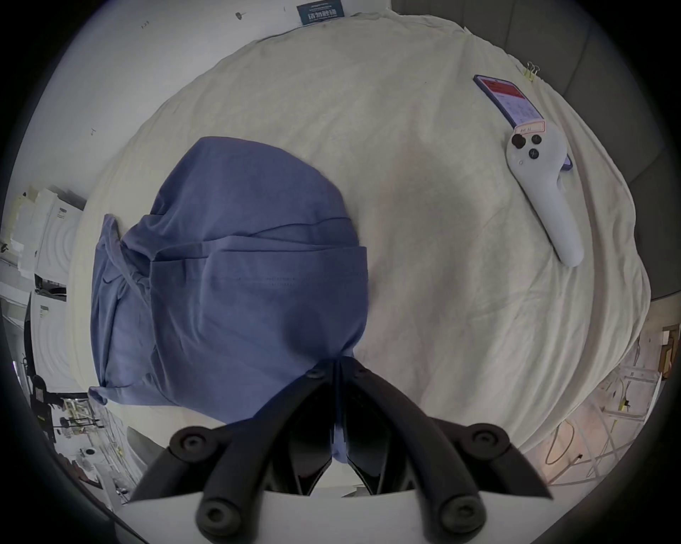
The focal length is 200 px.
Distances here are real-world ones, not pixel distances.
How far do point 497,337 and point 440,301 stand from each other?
0.052 meters

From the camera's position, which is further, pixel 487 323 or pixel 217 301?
pixel 217 301

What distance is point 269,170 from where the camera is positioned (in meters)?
0.143

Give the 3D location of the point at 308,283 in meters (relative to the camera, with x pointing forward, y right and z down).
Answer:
(0.125, -0.020, 0.007)

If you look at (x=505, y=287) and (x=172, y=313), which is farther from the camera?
(x=172, y=313)

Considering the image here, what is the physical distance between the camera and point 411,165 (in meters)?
0.137

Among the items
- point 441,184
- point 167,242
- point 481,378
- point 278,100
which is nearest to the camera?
point 481,378

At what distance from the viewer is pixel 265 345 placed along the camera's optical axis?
0.127 m

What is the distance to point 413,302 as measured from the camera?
12.2cm

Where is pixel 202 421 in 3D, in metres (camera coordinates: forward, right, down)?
(0.132, -0.138, 0.149)

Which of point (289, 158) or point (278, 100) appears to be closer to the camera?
point (289, 158)

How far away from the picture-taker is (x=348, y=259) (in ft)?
0.422

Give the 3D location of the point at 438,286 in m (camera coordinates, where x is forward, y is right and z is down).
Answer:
(0.120, 0.063, 0.009)

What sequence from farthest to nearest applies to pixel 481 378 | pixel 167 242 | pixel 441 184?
1. pixel 167 242
2. pixel 441 184
3. pixel 481 378

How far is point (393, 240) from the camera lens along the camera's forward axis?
0.130 meters

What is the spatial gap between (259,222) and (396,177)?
0.107m

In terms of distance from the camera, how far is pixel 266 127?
0.575 feet

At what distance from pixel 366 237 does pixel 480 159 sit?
12.7cm

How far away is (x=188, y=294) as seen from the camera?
0.146m

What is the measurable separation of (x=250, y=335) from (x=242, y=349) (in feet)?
0.051

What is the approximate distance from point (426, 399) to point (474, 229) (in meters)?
0.122

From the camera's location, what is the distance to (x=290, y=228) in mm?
135

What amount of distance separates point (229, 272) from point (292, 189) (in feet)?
0.253
